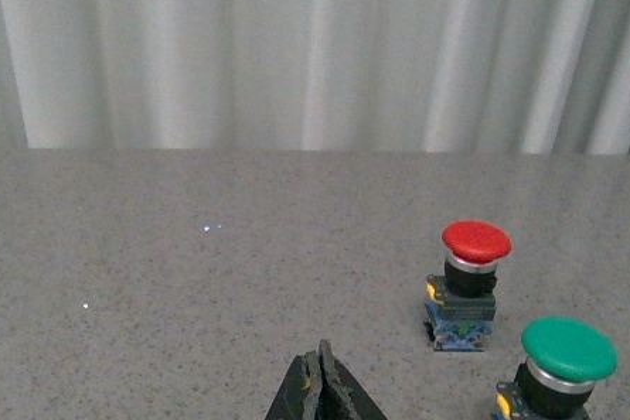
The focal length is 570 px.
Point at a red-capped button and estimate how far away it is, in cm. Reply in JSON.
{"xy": [476, 242], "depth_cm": 32.0}
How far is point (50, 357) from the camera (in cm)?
34.7
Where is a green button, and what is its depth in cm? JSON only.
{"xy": [568, 348], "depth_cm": 24.3}
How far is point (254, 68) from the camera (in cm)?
61.1
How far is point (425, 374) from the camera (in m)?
0.34
